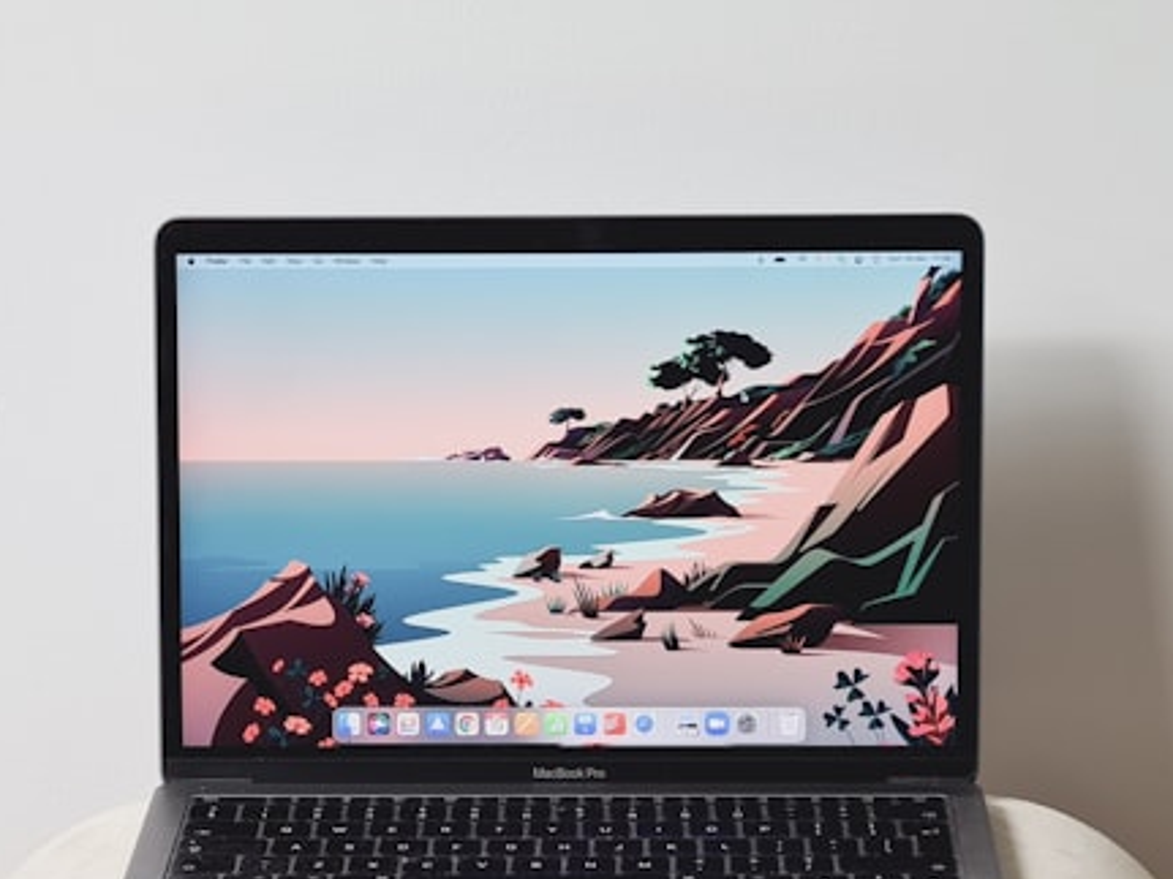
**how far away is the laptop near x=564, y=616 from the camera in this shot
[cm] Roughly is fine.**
150 cm.

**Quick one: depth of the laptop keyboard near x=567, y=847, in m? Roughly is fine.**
1.47 m.

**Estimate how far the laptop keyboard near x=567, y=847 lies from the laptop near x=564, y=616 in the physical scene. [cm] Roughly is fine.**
9 cm.

